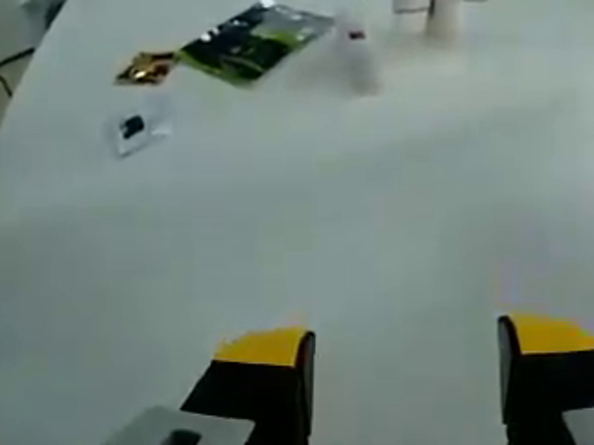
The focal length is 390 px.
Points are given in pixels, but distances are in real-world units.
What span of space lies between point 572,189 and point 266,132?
0.25 m

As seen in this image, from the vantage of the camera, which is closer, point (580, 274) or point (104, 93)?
point (580, 274)

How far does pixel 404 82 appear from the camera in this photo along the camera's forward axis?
0.34 m

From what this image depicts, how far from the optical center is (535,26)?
1.309 ft

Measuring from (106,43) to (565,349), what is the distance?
0.55 m

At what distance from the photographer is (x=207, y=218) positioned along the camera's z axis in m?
0.27

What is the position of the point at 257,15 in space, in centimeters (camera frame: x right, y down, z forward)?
(-6.1, -24.6, 43.4)

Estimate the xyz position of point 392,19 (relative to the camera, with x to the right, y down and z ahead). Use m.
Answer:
(0.106, -0.242, 0.414)

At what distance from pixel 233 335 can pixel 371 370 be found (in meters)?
0.08

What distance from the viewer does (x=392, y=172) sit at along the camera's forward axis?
10.87 inches

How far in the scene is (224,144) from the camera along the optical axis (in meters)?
0.31

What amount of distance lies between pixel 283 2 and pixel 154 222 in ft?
1.15

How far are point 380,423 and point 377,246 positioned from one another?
110mm

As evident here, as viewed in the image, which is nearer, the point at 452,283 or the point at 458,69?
the point at 452,283

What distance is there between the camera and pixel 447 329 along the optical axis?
8.10 inches

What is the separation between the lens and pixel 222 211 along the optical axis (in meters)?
0.27

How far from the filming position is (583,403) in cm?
5.7

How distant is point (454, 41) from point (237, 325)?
369mm

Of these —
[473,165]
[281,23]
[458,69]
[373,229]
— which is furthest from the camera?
[281,23]

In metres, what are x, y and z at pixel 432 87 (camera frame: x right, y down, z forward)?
(0.123, -0.124, 0.330)

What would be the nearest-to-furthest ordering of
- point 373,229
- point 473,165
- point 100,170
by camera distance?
1. point 373,229
2. point 473,165
3. point 100,170

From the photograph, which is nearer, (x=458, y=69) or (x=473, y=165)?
(x=473, y=165)

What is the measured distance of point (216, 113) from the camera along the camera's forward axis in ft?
1.09
